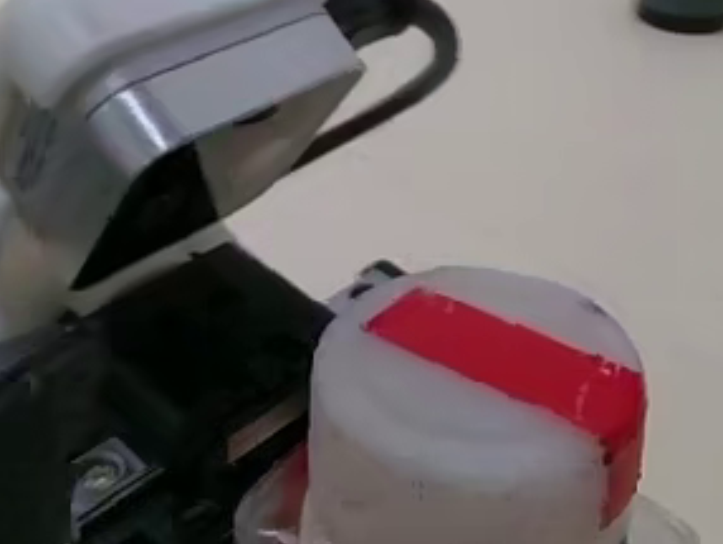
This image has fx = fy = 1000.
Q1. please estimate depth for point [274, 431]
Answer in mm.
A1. ~155 mm

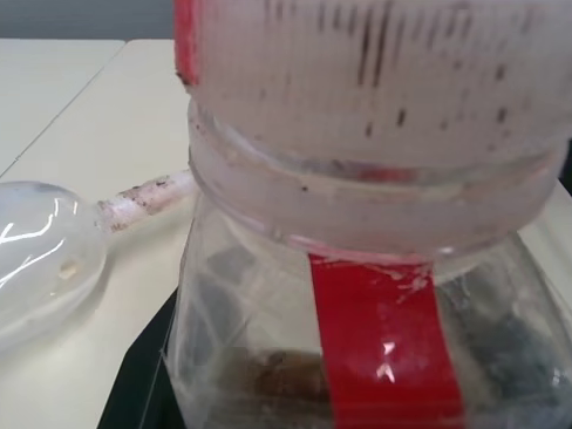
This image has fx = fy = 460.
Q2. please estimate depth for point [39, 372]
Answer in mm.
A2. ~196 mm

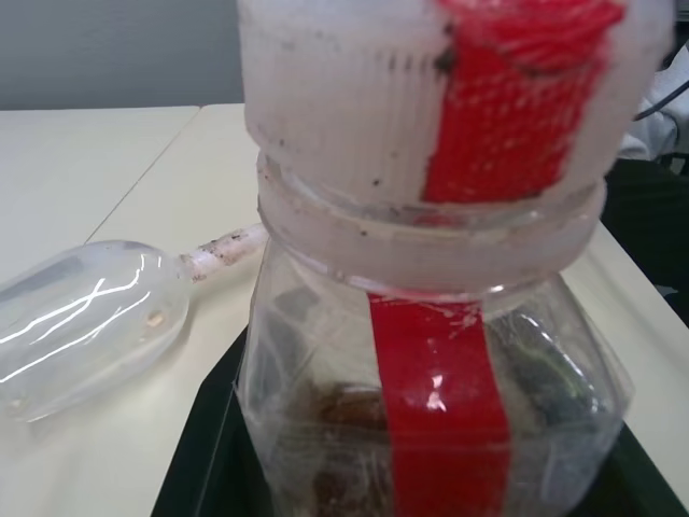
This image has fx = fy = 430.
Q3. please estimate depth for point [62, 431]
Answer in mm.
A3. ~194 mm

